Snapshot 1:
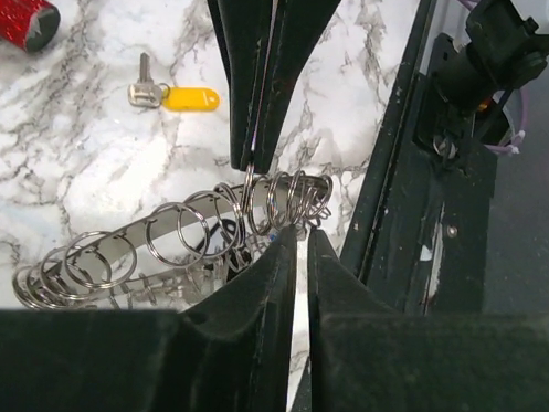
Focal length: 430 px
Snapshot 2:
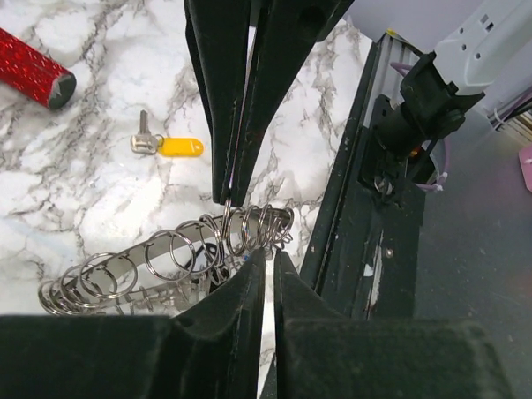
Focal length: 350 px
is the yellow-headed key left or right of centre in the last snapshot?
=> left
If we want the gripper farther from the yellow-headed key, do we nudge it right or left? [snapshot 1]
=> right
